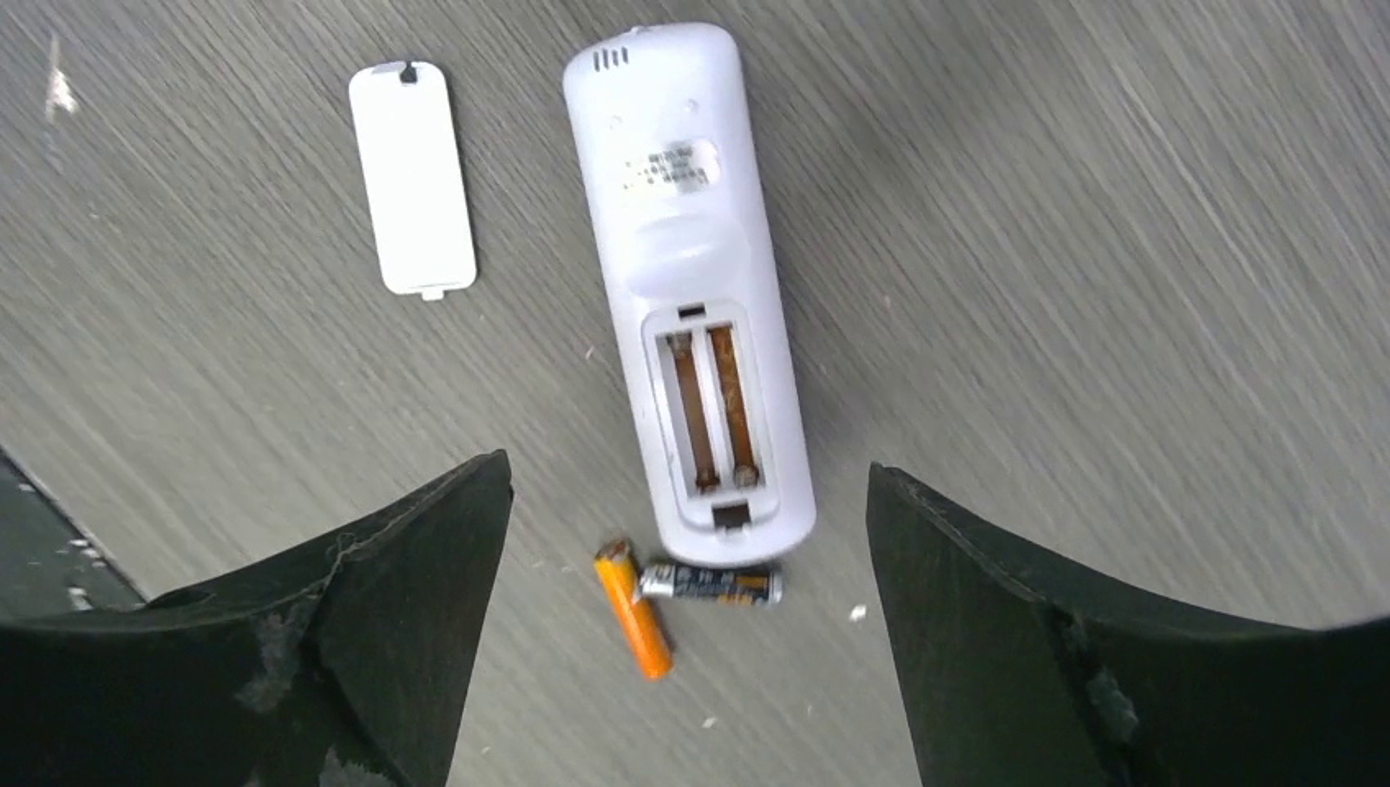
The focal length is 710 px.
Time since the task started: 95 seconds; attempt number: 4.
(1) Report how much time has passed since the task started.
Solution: 95 seconds
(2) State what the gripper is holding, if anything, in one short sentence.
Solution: The gripper is not holding anything.
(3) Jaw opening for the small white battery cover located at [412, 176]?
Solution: 28 millimetres
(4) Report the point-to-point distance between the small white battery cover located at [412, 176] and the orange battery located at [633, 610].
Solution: 140 millimetres
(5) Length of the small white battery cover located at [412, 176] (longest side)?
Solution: 64 millimetres
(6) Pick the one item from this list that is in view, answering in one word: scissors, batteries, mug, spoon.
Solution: Batteries
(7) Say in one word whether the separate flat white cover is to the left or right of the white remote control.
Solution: Left
